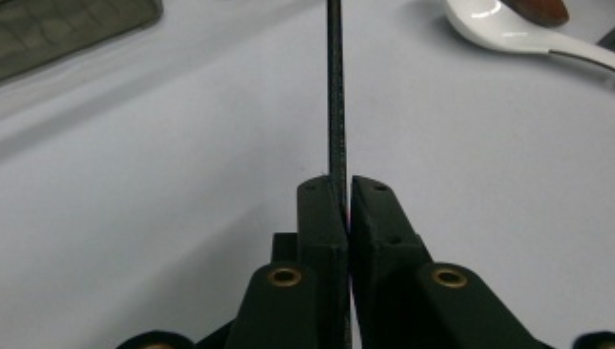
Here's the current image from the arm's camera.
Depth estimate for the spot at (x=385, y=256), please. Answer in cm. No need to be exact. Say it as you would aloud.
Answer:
Eight centimetres
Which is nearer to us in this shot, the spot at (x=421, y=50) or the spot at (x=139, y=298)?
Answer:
The spot at (x=139, y=298)
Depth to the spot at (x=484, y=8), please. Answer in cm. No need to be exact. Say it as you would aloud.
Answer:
Twenty-two centimetres
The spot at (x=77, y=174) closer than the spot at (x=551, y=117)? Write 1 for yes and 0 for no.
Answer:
1
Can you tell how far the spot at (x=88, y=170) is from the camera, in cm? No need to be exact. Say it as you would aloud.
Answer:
Fifteen centimetres
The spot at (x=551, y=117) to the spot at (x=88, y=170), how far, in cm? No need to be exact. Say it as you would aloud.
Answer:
Twenty-one centimetres
